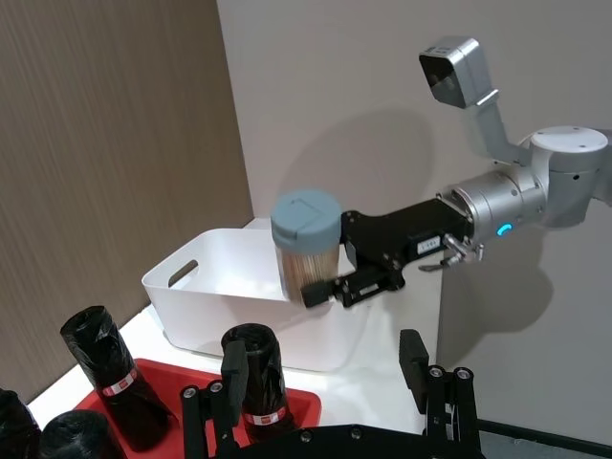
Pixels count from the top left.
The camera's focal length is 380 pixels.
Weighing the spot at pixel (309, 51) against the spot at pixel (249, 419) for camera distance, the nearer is the spot at pixel (249, 419).
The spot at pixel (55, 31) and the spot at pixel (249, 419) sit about 54.6 centimetres from each other.
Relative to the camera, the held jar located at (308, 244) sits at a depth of 28.1 centimetres.
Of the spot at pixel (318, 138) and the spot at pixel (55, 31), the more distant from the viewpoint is the spot at pixel (318, 138).
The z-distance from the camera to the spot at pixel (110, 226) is 59.6 centimetres.
